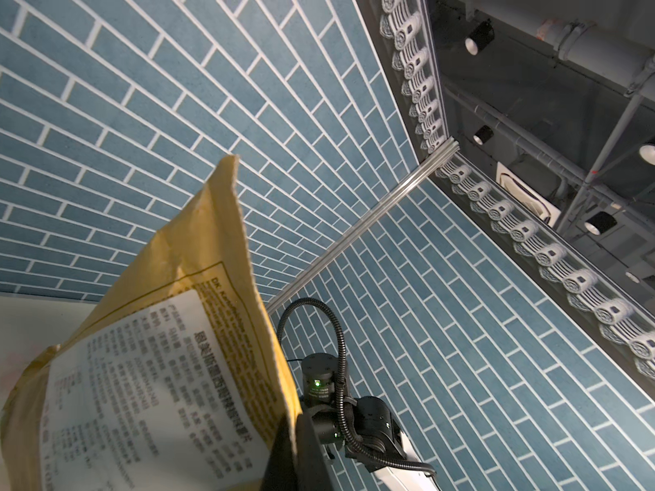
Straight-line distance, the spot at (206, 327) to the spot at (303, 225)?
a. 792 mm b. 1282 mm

a

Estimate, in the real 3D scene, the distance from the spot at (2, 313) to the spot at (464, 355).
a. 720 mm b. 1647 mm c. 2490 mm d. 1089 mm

d

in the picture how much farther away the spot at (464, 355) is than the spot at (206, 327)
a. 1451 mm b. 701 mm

b

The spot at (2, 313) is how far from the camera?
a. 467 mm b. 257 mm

a

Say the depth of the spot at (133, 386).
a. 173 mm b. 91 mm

b

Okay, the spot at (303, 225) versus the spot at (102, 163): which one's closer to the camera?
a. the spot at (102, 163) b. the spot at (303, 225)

a

